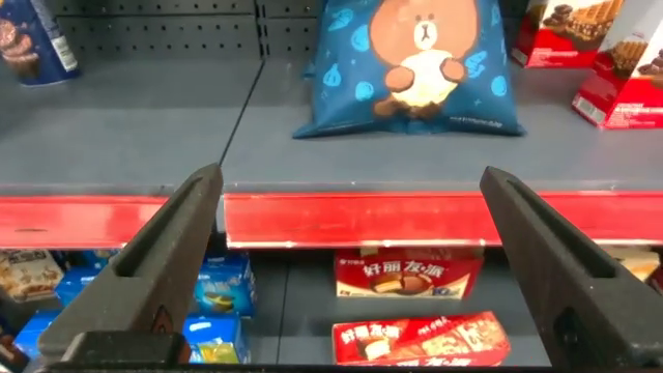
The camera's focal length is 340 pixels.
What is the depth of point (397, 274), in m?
0.611
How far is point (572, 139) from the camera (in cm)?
30.6
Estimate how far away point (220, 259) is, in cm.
55.1
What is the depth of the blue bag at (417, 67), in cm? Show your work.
Actual span ~ 15.9 cm
Edge pixels: (318, 68), (507, 67)
Apparent span = sqrt((507 - 318)**2 + (68 - 67)**2) = 189 px
Depth = focal length * actual span / apparent span = 340 * 15.9 / 189 = 28.6 cm
